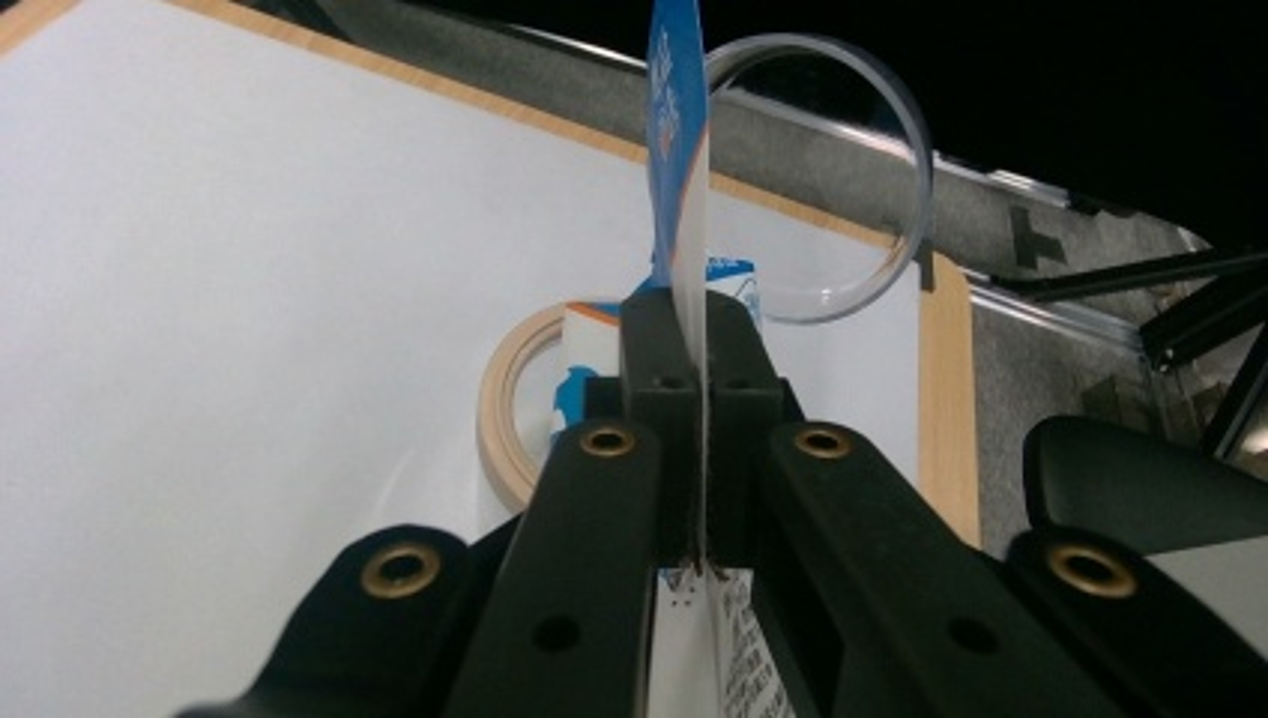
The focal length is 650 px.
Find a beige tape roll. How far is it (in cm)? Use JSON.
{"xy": [509, 465], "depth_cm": 17.6}
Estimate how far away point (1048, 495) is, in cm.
38.2
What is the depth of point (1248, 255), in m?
1.16
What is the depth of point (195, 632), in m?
0.22
